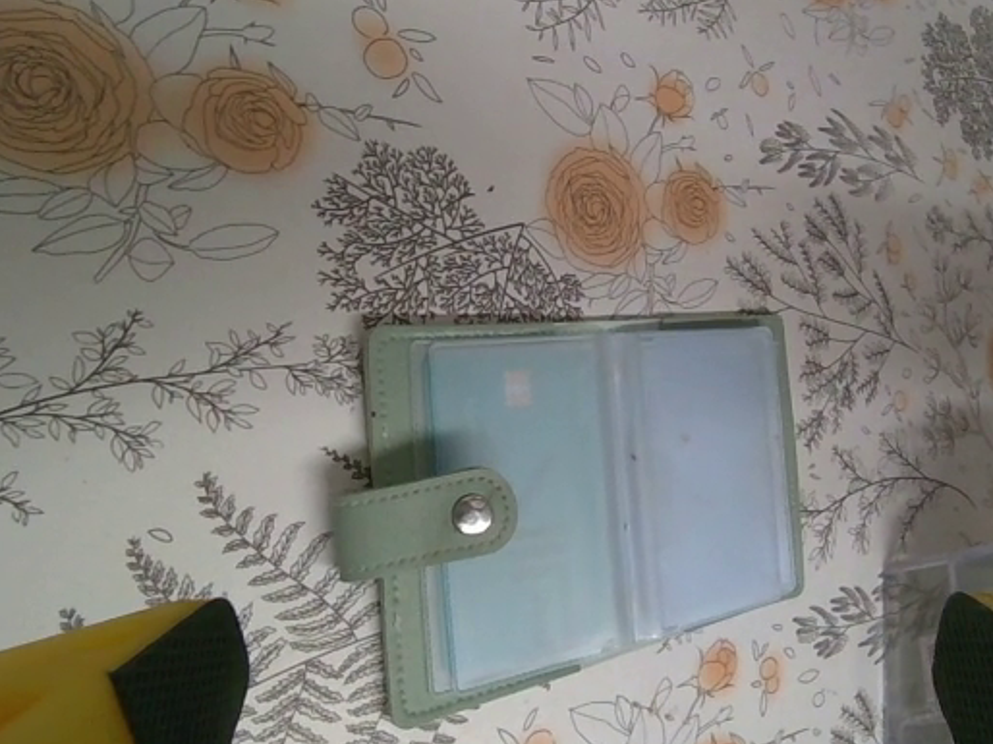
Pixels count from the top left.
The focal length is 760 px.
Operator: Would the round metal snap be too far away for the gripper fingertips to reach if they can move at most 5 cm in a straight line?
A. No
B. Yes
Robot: B
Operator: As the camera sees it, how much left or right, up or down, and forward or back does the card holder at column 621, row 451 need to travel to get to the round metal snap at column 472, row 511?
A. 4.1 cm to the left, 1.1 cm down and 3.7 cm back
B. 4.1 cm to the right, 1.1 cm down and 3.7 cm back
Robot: A
